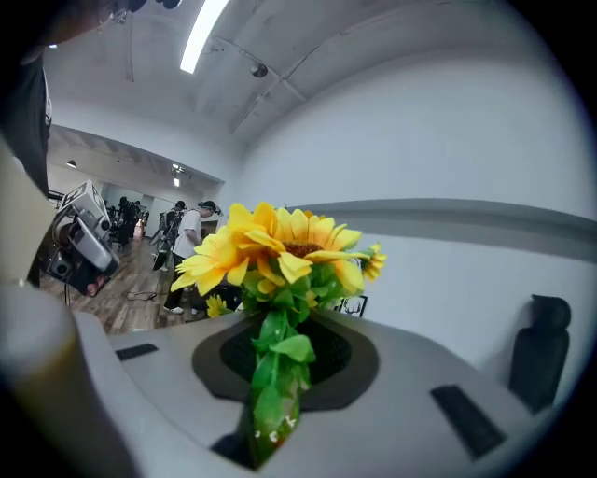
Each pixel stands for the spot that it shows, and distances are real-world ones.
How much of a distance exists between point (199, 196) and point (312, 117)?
4.398 meters

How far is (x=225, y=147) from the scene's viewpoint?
7.185 ft

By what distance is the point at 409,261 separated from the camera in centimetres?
60.1

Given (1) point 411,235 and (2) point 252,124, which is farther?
(2) point 252,124

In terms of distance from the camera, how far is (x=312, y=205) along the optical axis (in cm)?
99.7

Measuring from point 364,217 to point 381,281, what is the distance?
0.401 metres

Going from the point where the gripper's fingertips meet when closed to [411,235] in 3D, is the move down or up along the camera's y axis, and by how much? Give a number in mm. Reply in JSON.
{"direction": "up", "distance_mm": 65}

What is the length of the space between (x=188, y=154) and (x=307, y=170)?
83.88 inches

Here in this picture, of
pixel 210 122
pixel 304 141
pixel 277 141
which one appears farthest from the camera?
pixel 210 122

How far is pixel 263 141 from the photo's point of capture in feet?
6.317

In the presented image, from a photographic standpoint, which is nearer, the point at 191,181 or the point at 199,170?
the point at 199,170

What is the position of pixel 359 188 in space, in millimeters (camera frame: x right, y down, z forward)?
(379, -284, 733)

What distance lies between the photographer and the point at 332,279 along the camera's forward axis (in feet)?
0.340

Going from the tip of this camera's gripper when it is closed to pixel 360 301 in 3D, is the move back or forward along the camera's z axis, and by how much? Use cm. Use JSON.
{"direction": "forward", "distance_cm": 63.0}

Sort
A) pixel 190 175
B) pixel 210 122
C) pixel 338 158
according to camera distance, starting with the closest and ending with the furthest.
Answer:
pixel 338 158, pixel 210 122, pixel 190 175

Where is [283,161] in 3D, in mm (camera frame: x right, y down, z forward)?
(-103, -797, 1371)

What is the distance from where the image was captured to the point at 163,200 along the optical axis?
3.616 meters

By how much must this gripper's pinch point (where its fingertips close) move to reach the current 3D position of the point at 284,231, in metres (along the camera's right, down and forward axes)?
(0.001, -0.058, 0.003)

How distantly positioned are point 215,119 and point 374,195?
299.9 centimetres

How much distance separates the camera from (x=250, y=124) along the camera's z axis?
76.08 inches

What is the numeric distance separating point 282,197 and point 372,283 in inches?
38.89

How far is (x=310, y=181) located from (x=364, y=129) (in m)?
0.541

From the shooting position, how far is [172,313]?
1.405 meters

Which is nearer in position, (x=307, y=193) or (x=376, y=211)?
(x=376, y=211)

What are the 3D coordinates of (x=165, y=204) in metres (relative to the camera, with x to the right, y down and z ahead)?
(-4.244, -1.103, 3.685)

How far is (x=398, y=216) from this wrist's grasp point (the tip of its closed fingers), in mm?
843

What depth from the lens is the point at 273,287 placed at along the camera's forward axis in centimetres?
9.3
